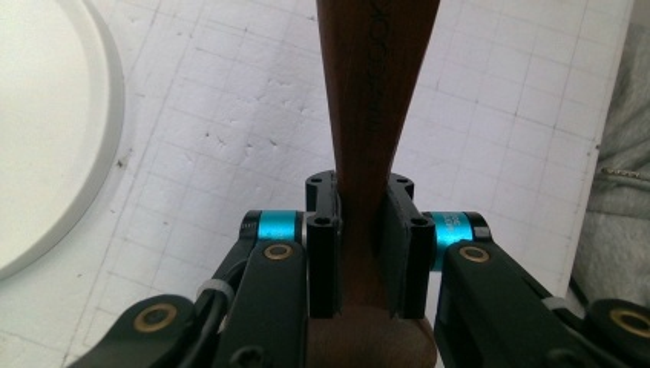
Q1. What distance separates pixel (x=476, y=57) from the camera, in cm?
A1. 19.7cm

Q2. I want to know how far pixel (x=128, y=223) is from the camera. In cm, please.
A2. 18.5cm

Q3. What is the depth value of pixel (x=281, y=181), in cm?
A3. 18.8cm

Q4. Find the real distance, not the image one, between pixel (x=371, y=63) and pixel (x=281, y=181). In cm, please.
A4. 12.9cm

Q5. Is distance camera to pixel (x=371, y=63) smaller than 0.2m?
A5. yes

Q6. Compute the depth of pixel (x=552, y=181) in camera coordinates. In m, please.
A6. 0.189m

